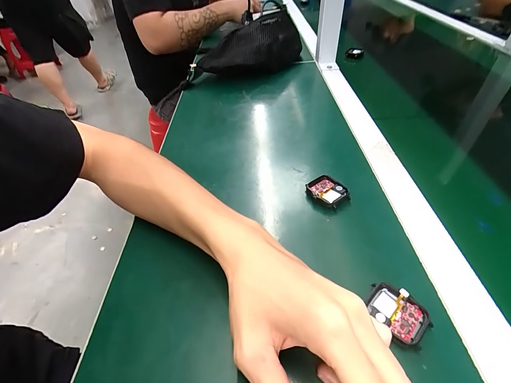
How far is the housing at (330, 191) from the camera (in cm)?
31.7
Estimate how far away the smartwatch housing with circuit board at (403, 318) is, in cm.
21.3
